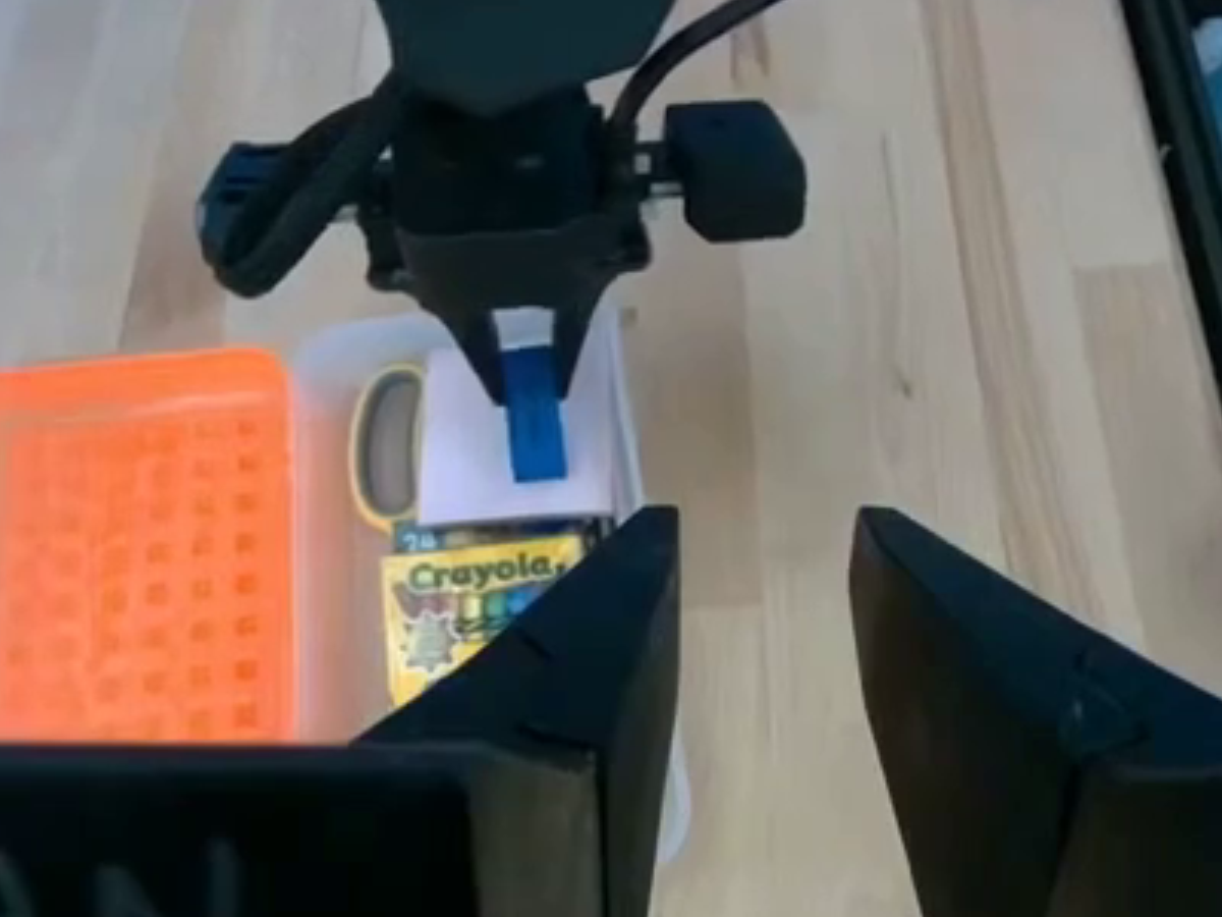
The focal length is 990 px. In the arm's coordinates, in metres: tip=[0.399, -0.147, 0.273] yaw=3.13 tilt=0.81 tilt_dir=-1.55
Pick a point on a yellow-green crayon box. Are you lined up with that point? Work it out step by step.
Yellow-green crayon box: pixel (465, 588)
Where the gripper would land, going straight down: (738, 785)
Gap right in the picture ≈ -0.095 m
Gap up in the picture ≈ 0.062 m
Picture right, in the arm's axes = (cos(yaw), sin(yaw)) = (cos(3.13), sin(3.13)) = (-1.000, 0.012)
Picture up, in the arm's axes = (-sin(yaw), cos(yaw)) = (-0.012, -1.000)
Move = gap right × picture right + gap up × picture up = -0.095 × (-1.000, 0.012) + 0.062 × (-0.012, -1.000) = (0.094, -0.063) m
Target = tip + move = (0.399, -0.147) + (0.094, -0.063) = (0.493, -0.210) m
Distance to move = √(0.094² + (-0.063)²) = 0.113 m
Lined up (within 0.02 m)? 0.113 ≥ 0.02, so no
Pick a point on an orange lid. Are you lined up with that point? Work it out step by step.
Orange lid: pixel (93, 573)
Where the gripper would land, going straight down: (738, 785)
Gap right in the picture ≈ -0.252 m
Gap up in the picture ≈ 0.077 m
Picture right, in the arm's axes = (cos(yaw), sin(yaw)) = (cos(3.13), sin(3.13)) = (-1.000, 0.012)
Picture up, in the arm's axes = (-sin(yaw), cos(yaw)) = (-0.012, -1.000)
Move = gap right × picture right + gap up × picture up = -0.252 × (-1.000, 0.012) + 0.077 × (-0.012, -1.000) = (0.251, -0.080) m
Target = tip + move = (0.399, -0.147) + (0.251, -0.080) = (0.650, -0.227) m
Distance to move = √(0.251² + (-0.080)²) = 0.263 m
Lined up (within 0.02 m)? 0.263 ≥ 0.02, so no
